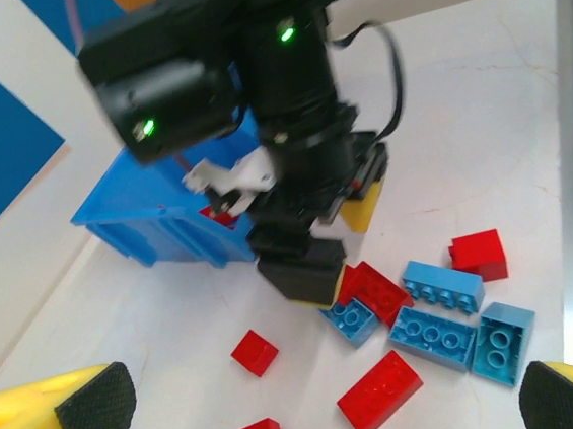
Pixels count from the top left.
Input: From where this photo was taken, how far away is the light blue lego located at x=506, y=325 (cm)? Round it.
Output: Around 29cm
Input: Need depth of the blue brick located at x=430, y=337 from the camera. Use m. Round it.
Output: Around 0.32m
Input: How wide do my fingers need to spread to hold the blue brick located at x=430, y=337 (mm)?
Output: Around 35mm
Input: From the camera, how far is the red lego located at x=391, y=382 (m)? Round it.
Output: Around 0.31m
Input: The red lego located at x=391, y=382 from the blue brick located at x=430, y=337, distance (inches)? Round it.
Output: Around 2in
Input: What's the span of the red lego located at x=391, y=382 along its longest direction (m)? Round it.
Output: Around 0.06m
